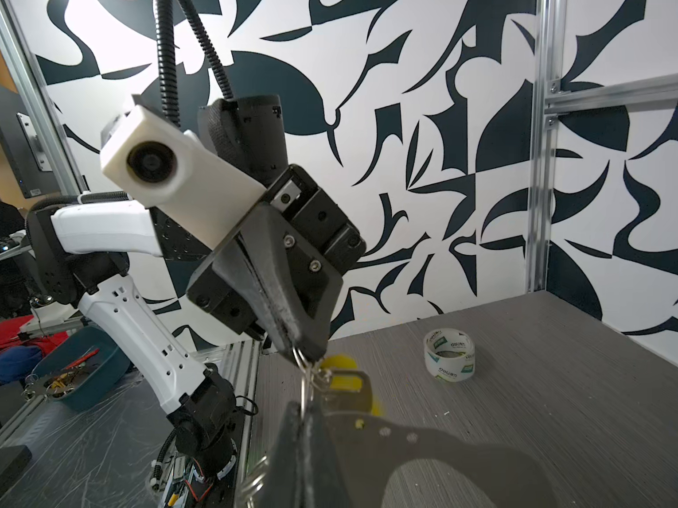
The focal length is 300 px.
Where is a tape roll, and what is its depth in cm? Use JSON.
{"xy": [450, 346], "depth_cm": 59.5}
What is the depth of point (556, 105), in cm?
61.0
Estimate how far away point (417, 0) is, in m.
0.589
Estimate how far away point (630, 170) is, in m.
0.524
